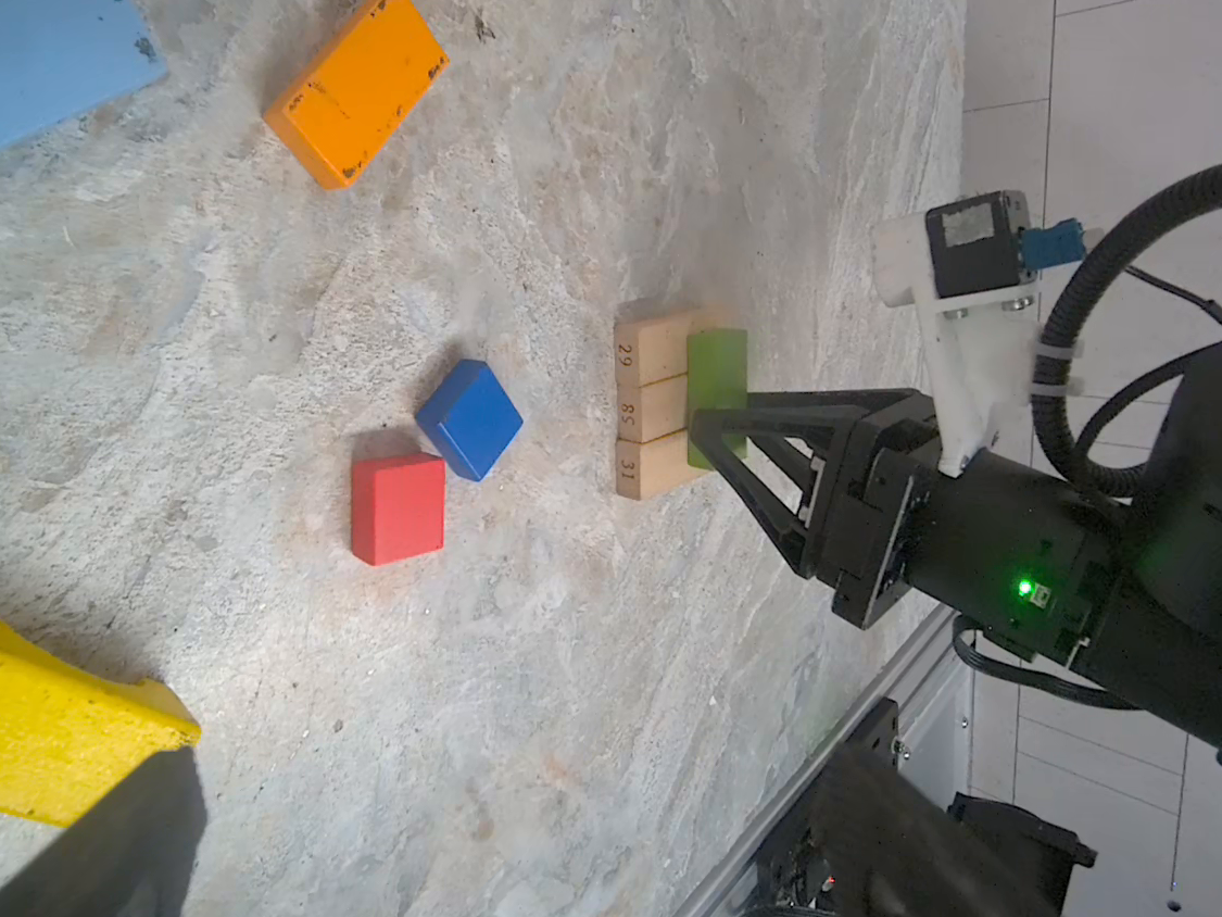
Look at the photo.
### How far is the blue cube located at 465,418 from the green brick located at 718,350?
14 cm

